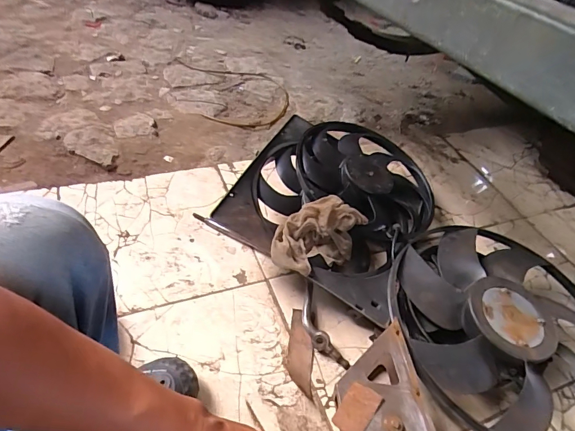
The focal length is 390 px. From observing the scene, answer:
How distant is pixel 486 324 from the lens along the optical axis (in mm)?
723

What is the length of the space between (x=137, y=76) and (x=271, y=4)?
586mm

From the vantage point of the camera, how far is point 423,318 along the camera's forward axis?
762mm

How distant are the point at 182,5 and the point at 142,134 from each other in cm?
80.2

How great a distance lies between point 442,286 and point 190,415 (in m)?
0.602

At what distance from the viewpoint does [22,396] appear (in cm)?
25.0

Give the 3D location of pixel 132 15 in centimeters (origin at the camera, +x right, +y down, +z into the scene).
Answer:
(-59.9, -76.6, 148.1)

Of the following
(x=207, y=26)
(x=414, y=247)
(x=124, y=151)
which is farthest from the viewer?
(x=207, y=26)

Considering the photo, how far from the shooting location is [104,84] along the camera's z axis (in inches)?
45.36

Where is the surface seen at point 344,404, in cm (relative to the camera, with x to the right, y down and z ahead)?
(9.3, 31.0, 63.7)

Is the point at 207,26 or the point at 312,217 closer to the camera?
the point at 312,217

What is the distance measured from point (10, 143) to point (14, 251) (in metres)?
0.829

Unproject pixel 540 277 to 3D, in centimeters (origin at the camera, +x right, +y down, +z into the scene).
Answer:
(59.7, 14.8, 94.3)

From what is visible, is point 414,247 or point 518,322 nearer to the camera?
point 518,322

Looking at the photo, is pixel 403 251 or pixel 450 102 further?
pixel 450 102

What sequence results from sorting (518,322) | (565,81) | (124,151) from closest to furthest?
(565,81) < (518,322) < (124,151)

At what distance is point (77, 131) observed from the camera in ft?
3.238

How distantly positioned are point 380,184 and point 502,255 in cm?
31.1

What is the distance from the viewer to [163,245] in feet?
2.806

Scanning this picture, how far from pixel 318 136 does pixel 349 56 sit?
69.8cm

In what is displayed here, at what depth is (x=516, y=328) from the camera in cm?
73.7

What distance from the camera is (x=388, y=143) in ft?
3.581

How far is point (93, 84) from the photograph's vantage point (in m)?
1.140
